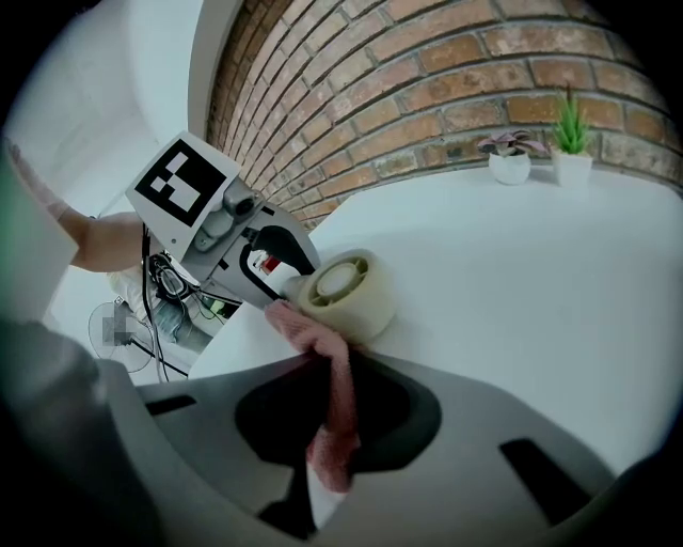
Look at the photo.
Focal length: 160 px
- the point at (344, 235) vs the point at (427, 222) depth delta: 8.9 cm
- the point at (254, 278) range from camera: 14.8 cm
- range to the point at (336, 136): 34.4 cm
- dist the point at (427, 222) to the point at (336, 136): 34.6 cm
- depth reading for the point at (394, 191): 31.4 cm
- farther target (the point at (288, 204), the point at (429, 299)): The point at (288, 204)
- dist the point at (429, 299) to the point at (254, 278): 15.9 cm
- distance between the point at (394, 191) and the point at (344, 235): 15.5 cm
